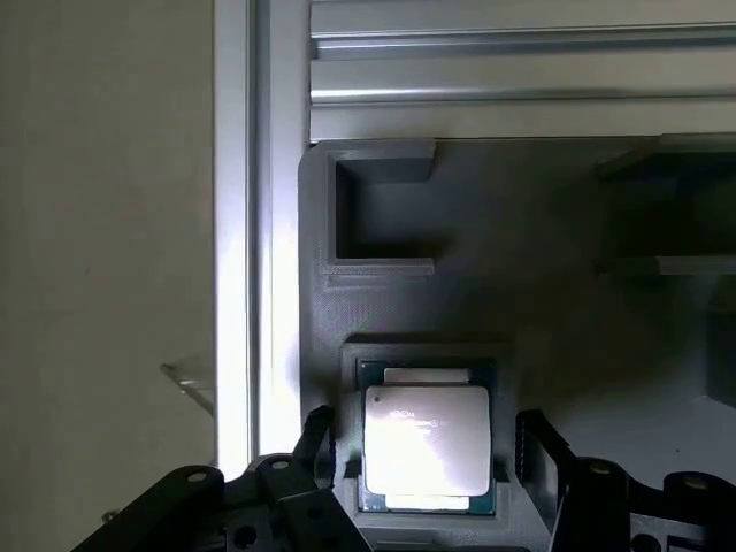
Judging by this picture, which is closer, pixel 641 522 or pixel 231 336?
pixel 641 522

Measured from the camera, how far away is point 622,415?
15.6 centimetres

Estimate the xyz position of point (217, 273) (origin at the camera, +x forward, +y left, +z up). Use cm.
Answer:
(16.8, 5.6, 0.3)

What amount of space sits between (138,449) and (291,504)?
106.4 cm

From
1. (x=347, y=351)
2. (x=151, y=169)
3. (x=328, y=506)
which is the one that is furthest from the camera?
(x=151, y=169)

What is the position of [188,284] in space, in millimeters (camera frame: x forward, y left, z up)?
(961, 382, -8)

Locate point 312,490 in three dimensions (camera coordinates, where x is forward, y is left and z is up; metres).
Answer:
(0.090, 0.011, -0.042)

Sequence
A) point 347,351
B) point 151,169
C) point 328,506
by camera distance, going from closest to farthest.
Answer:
point 328,506 → point 347,351 → point 151,169

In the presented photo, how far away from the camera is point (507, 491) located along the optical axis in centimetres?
14.9

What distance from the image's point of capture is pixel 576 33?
15.9 cm

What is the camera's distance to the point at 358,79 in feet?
0.538

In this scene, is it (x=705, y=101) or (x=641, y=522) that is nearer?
(x=641, y=522)

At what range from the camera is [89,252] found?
0.974 metres

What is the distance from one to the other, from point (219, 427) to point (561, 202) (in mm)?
149

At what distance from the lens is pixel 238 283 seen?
0.168m

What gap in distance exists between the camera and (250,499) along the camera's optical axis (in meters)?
0.098

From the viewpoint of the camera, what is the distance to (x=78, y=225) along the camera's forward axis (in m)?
0.975

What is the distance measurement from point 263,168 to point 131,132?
0.963 m

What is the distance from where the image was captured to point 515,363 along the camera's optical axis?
0.158 meters

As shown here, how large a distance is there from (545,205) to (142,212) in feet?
3.228

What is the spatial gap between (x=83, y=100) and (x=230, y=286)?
1056 mm

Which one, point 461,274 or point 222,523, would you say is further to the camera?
point 461,274

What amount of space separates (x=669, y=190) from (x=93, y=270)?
1.077 metres
